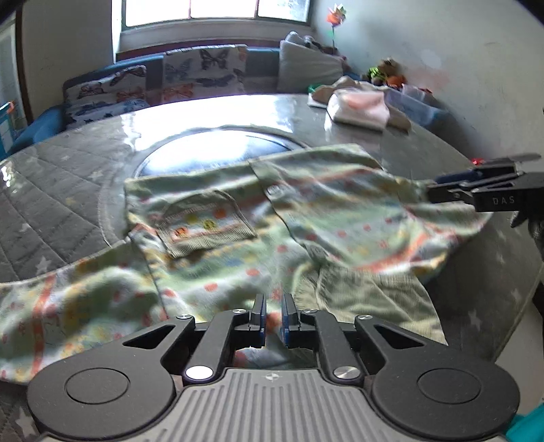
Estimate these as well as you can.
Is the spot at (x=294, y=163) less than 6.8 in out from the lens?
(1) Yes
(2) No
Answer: (2)
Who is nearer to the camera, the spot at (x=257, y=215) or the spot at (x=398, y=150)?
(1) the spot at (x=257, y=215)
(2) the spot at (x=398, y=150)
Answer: (1)
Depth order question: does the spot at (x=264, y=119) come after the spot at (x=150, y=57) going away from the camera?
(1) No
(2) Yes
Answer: (1)
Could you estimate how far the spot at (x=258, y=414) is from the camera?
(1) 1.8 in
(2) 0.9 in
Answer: (1)
